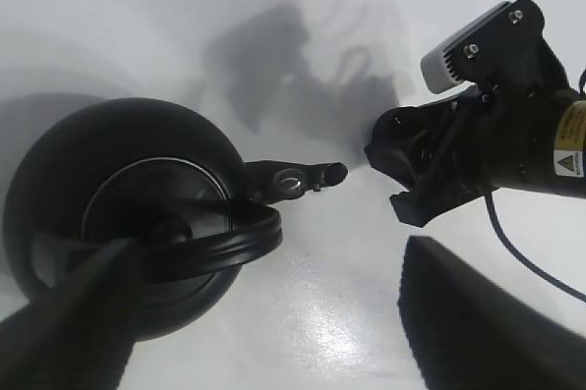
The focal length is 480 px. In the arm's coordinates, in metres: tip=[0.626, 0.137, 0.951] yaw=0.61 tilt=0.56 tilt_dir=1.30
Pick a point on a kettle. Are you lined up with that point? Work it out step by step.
Kettle: at (119, 205)
Spot straight below the gripper: (150, 206)
Gap right in the image ~ -0.014 m
Gap up in the image ~ 0.001 m
Image right, in the arm's axes = (cos(yaw), sin(yaw)) = (cos(0.61), sin(0.61)) = (0.820, 0.573)
Image up, in the arm's axes = (-sin(yaw), cos(yaw)) = (-0.573, 0.820)
Move = gap right * image right + gap up * image up = -0.014 * (0.820, 0.573) + 0.001 * (-0.573, 0.820) = (-0.012, -0.007) m
Target = tip + move = (0.626, 0.137) + (-0.012, -0.007) = (0.614, 0.130) m
Length of the move = sqrt((-0.012)**2 + (-0.007)**2) = 0.014 m
Lined up (within 0.02 m)? 0.014 < 0.02, so yes
